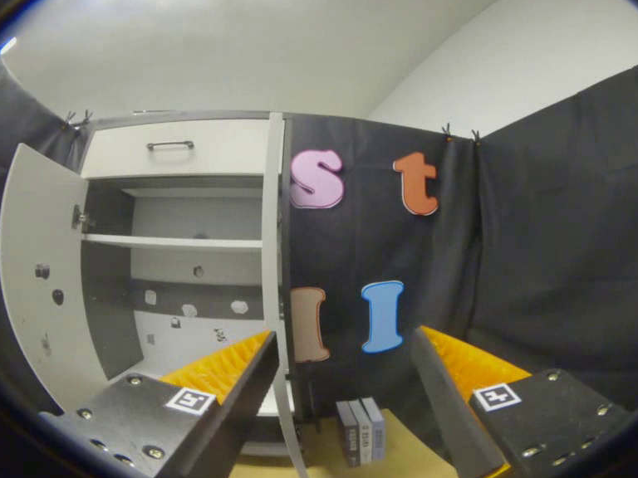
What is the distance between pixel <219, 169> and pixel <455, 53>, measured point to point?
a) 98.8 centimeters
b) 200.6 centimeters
b) 200.6 centimeters
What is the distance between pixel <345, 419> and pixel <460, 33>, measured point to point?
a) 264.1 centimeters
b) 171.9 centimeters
a) 264.1 centimeters
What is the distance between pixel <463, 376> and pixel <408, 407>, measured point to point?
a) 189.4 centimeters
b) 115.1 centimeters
b) 115.1 centimeters
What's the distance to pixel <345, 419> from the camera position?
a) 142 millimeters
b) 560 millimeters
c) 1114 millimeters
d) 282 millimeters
b) 560 millimeters
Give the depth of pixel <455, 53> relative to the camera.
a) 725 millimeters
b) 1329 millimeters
b) 1329 millimeters
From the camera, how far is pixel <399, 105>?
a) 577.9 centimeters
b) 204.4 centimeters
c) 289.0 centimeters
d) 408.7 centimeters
b) 204.4 centimeters
